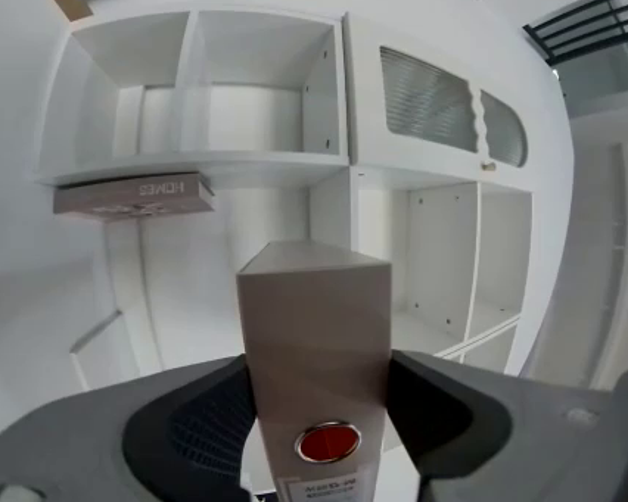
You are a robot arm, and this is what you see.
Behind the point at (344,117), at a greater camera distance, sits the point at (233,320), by 24.1 cm.
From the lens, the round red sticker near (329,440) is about 8.0 cm away.
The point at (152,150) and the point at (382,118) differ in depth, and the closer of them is the point at (382,118).
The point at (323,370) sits 8.0 cm from the camera.
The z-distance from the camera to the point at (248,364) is 7.9 cm.
